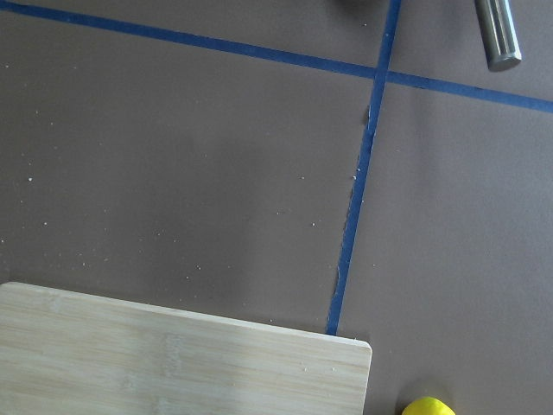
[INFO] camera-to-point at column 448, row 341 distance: 366mm
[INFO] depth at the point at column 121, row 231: 369mm
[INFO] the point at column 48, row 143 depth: 369mm
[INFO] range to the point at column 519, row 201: 366mm
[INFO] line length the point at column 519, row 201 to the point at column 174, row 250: 321mm
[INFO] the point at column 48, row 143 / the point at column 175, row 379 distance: 245mm
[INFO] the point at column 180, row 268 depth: 368mm
